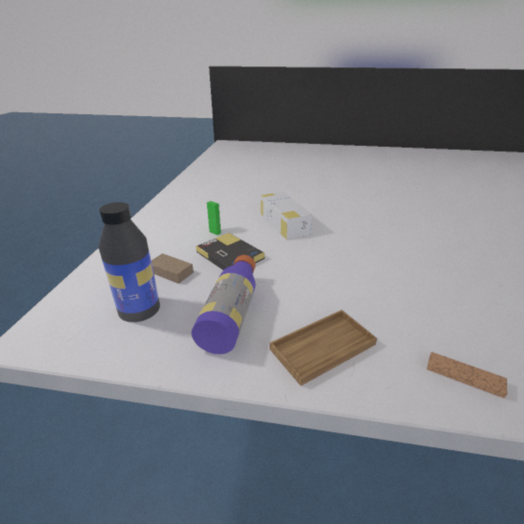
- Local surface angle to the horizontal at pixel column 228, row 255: 0 deg
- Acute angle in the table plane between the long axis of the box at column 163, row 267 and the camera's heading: 59 deg
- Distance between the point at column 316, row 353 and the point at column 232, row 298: 4 inches
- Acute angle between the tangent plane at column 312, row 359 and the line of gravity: 90 deg
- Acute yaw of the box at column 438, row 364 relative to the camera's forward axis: 60 deg
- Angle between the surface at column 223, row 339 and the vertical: 0 deg
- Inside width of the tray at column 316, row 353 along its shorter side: 2 inches
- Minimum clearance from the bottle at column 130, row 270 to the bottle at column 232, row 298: 3 inches
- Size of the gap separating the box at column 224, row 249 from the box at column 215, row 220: 1 inch
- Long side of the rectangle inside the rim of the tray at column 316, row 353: 4 inches
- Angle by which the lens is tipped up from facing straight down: 57 deg
